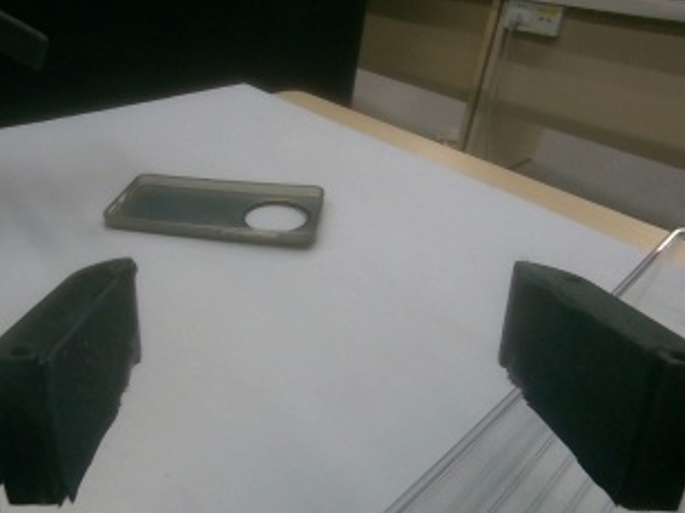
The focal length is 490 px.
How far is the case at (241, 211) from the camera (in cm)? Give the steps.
True span ≈ 17.1 cm
Edges: (111, 201), (320, 218)
Span in the image = √((320 - 111)² + (218 - 201)²) = 210 px
Depth = focal length · true span / span in the image = 490 · 17.1 / 210 = 39.9 cm
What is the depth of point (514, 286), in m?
0.092
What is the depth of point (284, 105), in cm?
61.1
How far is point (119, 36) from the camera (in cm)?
99.5
